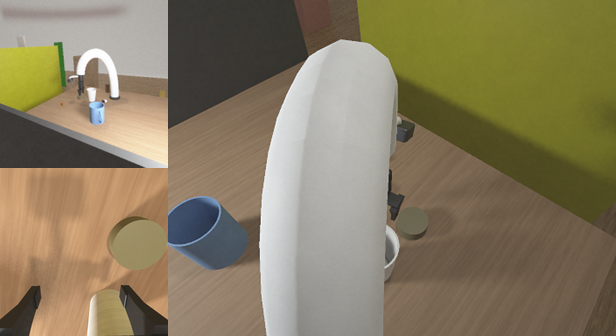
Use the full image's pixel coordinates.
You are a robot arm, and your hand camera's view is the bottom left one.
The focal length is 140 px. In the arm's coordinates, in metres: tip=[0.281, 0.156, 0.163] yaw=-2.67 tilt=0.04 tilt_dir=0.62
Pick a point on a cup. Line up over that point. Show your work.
Cup: pixel (108, 315)
Going straight down, the gripper lands at: (81, 260)
Error right in the picture ≈ 0.031 m
Error up in the picture ≈ -0.042 m
Picture right, in the arm's axes = (cos(yaw), sin(yaw)) = (cos(-2.67), sin(-2.67)) = (-0.891, -0.454)
Picture up, in the arm's axes = (-sin(yaw), cos(yaw)) = (0.454, -0.891)
Move = error right * picture right + error up * picture up = 0.031 * (-0.891, -0.454) + (-0.042) * (0.454, -0.891) = (-0.047, 0.023) m
Goal = tip + move = (0.281, 0.156) + (-0.047, 0.023) = (0.234, 0.179) m
Length of the move = sqrt((-0.047)^2 + 0.023^2) = 0.052 m
Lined up already (within 0.02 m)? 0.052 >= 0.02, so no
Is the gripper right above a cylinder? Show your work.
Cylinder: pixel (137, 243)
Going straight down, the gripper lands at: (81, 260)
Error right in the picture ≈ 0.062 m
Error up in the picture ≈ 0.033 m
Picture right, in the arm's axes = (cos(yaw), sin(yaw)) = (cos(-2.67), sin(-2.67)) = (-0.891, -0.454)
Picture up, in the arm's axes = (-sin(yaw), cos(yaw)) = (0.454, -0.891)
Move = error right * picture right + error up * picture up = 0.062 * (-0.891, -0.454) + 0.033 * (0.454, -0.891) = (-0.040, -0.058) m
Goal = tip + move = (0.281, 0.156) + (-0.040, -0.058) = (0.241, 0.098) m
Length of the move = sqrt((-0.040)^2 + (-0.058)^2) = 0.070 m
Lined up (within 0.02 m)? 0.070 >= 0.02, so no
